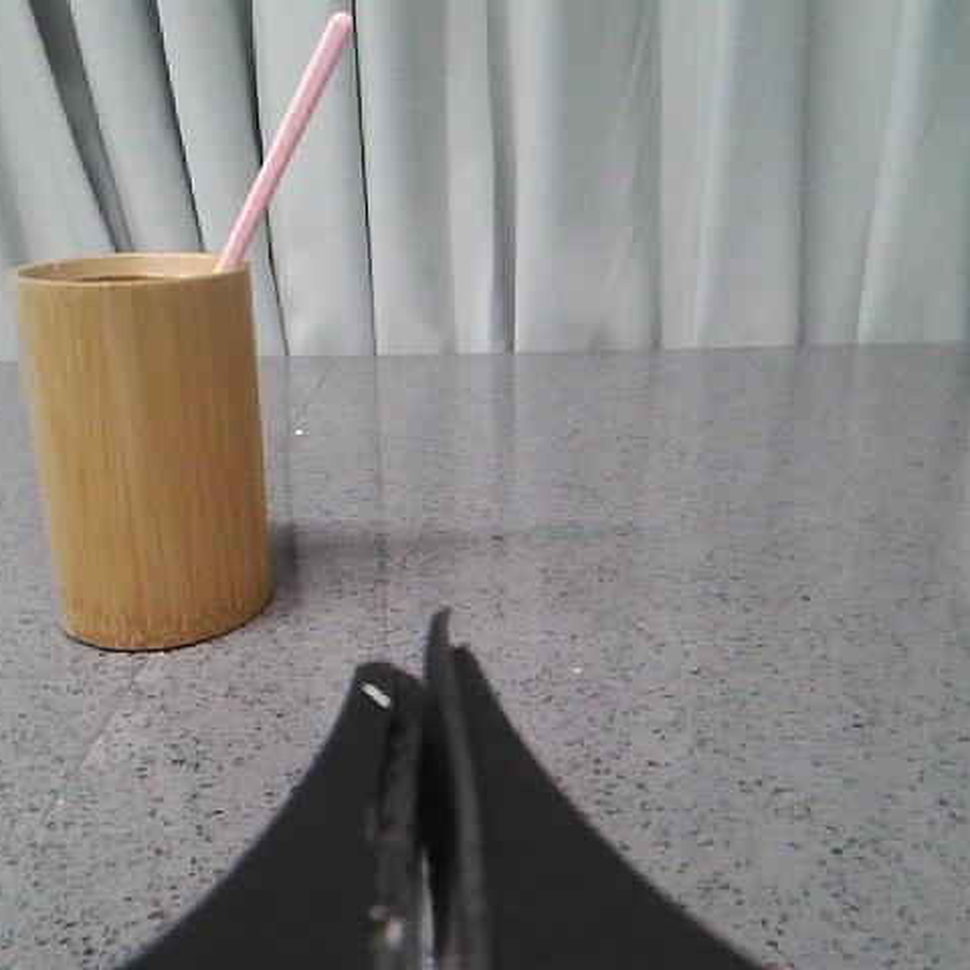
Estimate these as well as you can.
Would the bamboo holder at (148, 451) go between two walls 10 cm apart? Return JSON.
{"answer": true}
